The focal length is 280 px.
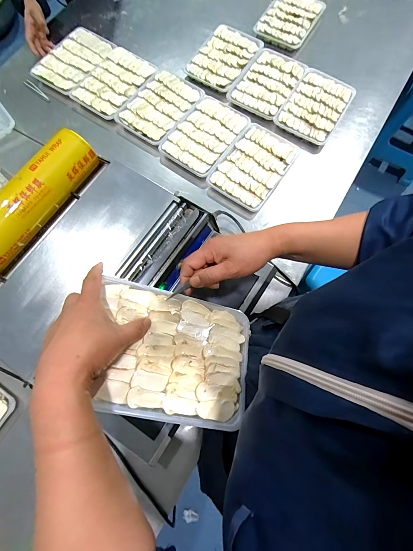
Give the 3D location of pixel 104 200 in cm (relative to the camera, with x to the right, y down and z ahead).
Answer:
(-22.7, -16.6, 61.2)

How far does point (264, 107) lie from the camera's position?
77.1 cm

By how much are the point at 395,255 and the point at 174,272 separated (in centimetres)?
42.3

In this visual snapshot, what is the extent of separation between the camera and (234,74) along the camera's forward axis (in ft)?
2.643

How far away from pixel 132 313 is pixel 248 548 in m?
0.255

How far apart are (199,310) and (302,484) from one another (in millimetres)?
251

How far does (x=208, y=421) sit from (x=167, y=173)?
628 millimetres

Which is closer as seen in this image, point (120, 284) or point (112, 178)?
point (120, 284)

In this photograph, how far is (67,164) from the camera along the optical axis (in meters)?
0.619

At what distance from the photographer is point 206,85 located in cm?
80.5

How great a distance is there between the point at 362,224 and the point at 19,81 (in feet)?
3.451

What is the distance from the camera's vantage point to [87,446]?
0.217m

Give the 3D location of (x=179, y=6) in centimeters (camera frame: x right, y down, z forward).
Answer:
(-9.4, -94.0, 96.2)

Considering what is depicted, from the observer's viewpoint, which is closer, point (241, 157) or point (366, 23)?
point (241, 157)

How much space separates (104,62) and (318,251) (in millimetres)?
886

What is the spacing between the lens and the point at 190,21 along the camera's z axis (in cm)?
93.7

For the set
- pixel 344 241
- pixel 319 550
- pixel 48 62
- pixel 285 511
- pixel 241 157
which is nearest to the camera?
pixel 319 550

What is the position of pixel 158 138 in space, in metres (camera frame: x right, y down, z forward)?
(-0.130, -0.373, 0.748)

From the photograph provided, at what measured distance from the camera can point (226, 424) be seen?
33.4cm

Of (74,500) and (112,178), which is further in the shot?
(112,178)

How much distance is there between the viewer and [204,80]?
80.5 cm

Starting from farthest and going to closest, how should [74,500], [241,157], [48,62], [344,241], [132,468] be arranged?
[48,62] → [241,157] → [132,468] → [344,241] → [74,500]

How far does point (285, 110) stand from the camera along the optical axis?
766 mm
